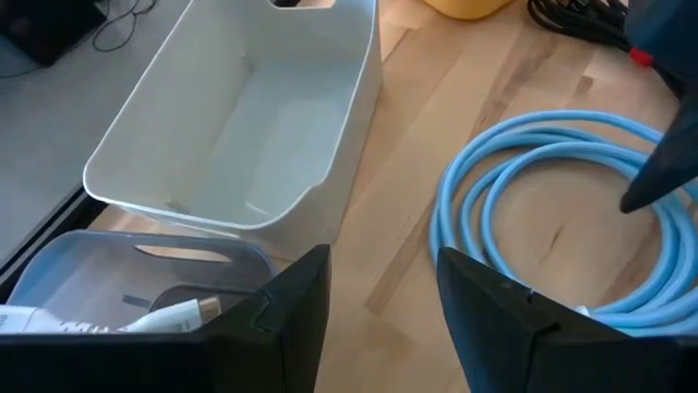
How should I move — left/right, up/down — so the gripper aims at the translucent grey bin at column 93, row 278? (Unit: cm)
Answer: Left: 15.0 cm; down: 4.9 cm
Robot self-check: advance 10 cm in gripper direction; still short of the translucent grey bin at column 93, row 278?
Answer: No
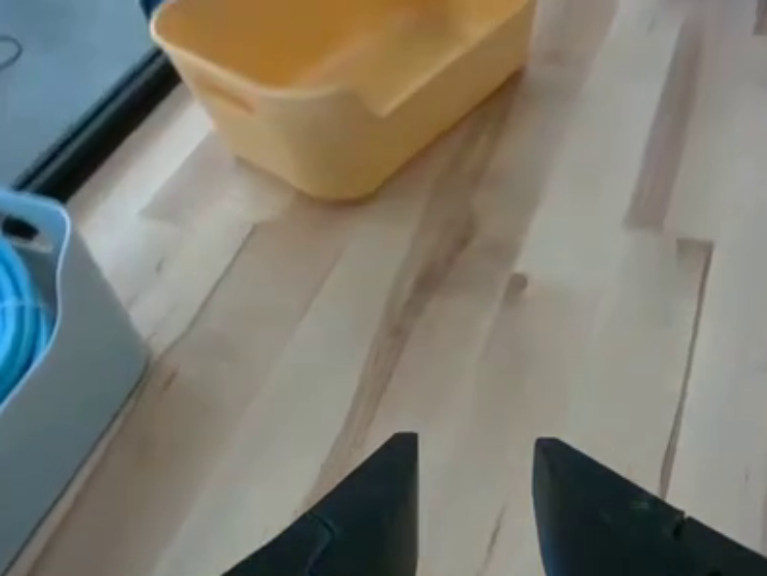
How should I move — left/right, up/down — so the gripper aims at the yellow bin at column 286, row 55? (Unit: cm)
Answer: Left: 9.5 cm; up: 9.9 cm
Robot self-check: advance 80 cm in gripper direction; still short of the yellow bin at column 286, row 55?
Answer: No
